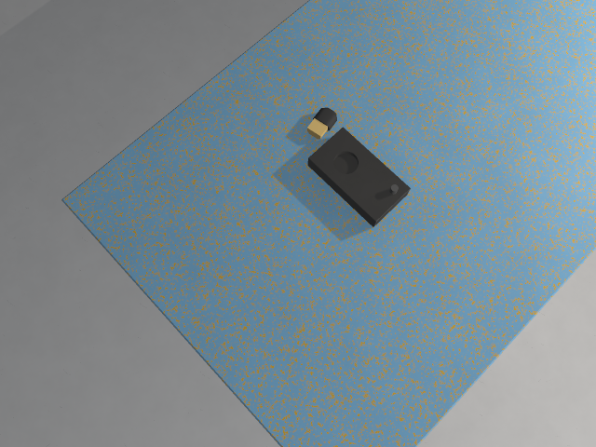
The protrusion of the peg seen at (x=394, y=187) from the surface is 1.1cm.
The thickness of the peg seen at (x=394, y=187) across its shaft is 0.9cm.
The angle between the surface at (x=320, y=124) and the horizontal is 6 deg.
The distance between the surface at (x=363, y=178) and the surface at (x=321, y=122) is 9.6cm.
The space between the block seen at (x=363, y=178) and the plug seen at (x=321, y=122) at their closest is 1.3cm.
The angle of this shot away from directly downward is 18 deg.
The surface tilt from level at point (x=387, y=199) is 0 deg.
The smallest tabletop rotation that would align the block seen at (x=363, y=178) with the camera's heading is 45 deg.
